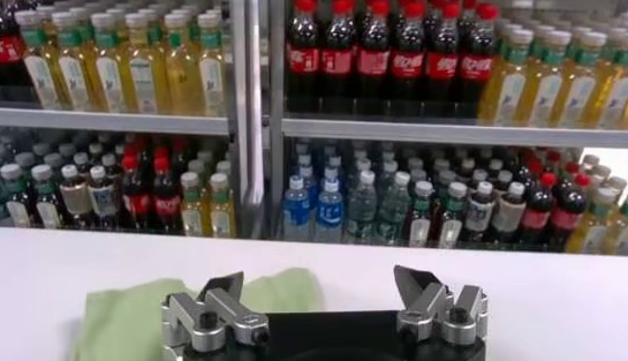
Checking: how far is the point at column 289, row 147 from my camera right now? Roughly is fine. Approximately 106 cm.
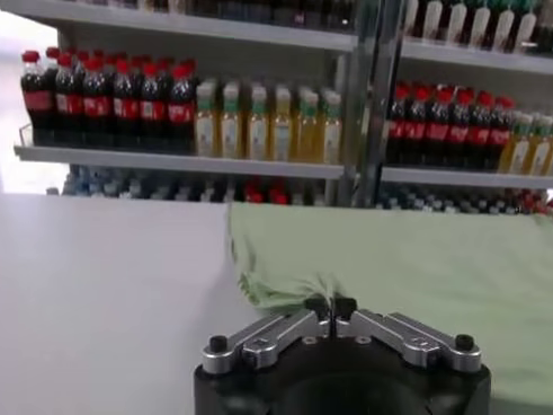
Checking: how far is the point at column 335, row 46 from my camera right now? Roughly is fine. Approximately 100 cm.
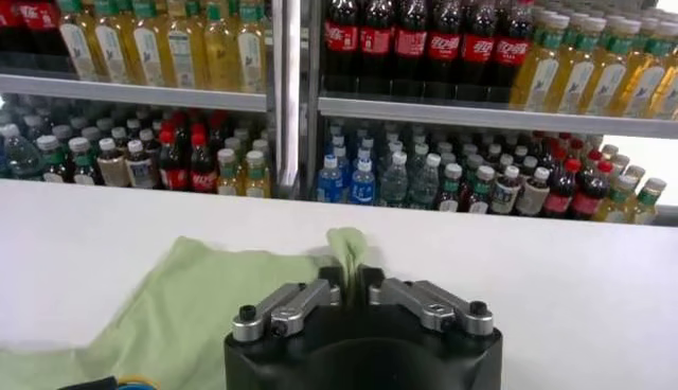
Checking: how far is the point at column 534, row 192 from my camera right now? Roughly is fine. Approximately 63 cm.
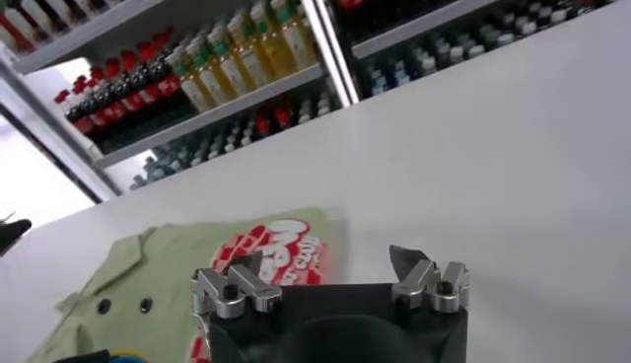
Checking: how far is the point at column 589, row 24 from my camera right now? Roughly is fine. Approximately 40 cm.
